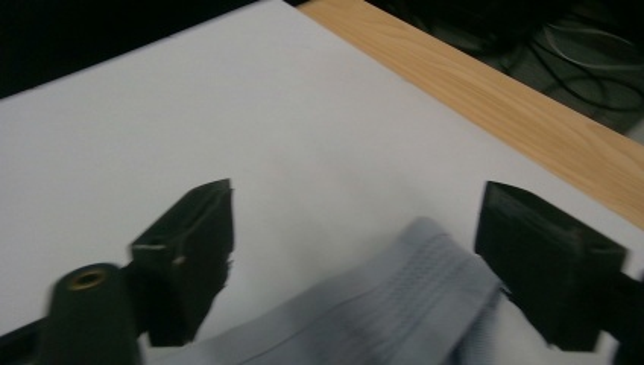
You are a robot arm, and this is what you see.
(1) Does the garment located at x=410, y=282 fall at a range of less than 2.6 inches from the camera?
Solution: No.
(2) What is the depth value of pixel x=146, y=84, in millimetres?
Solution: 284 millimetres.
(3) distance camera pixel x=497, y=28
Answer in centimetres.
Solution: 134.5 centimetres.
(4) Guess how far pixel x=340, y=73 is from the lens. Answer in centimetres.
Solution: 28.4 centimetres.
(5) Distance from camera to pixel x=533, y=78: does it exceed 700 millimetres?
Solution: Yes.
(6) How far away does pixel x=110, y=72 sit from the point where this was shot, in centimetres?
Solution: 29.6 centimetres.
